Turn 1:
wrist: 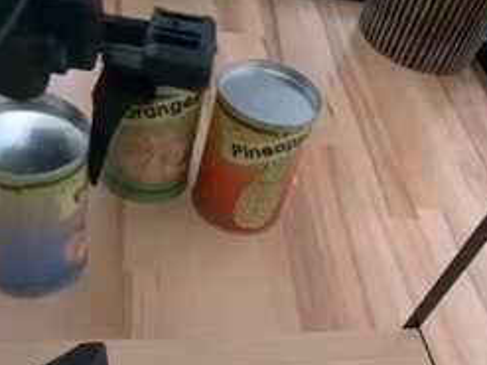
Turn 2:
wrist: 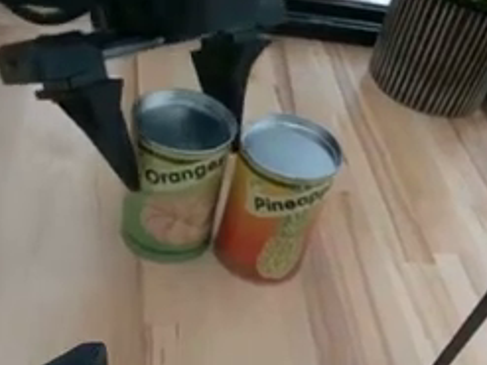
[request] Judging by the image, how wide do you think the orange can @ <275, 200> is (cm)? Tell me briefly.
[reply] 6.0 cm
